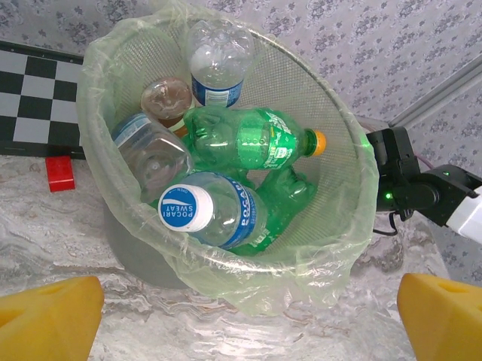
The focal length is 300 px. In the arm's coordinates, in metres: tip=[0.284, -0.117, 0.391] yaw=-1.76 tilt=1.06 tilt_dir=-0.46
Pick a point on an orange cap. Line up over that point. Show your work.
Orange cap: pixel (320, 143)
Where the gripper would land: (126, 342)
Error right in the image ≈ 0.143 m
Error up in the image ≈ 0.192 m
Image right, in the arm's axes = (cos(yaw), sin(yaw)) = (cos(-1.76), sin(-1.76)) = (-0.188, -0.982)
Image up, in the arm's axes = (-sin(yaw), cos(yaw)) = (0.982, -0.188)
Move = error right × image right + error up × image up = 0.143 × (-0.188, -0.982) + 0.192 × (0.982, -0.188) = (0.162, -0.177) m
Goal = tip + move = (0.284, -0.117) + (0.162, -0.177) = (0.446, -0.294) m
Length of the move = √(0.162² + (-0.177)²) = 0.240 m
Already lined up (within 0.02 m)? 0.240 ≥ 0.02, so no
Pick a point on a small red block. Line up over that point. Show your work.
Small red block: pixel (61, 173)
Where the gripper would land: (126, 342)
Error right in the image ≈ -0.137 m
Error up in the image ≈ 0.212 m
Image right, in the arm's axes = (cos(yaw), sin(yaw)) = (cos(-1.76), sin(-1.76)) = (-0.188, -0.982)
Image up, in the arm's axes = (-sin(yaw), cos(yaw)) = (0.982, -0.188)
Move = error right × image right + error up × image up = -0.137 × (-0.188, -0.982) + 0.212 × (0.982, -0.188) = (0.234, 0.095) m
Goal = tip + move = (0.284, -0.117) + (0.234, 0.095) = (0.518, -0.022) m
Length of the move = √(0.234² + 0.095²) = 0.253 m
Already lined up (within 0.02 m)? 0.253 ≥ 0.02, so no
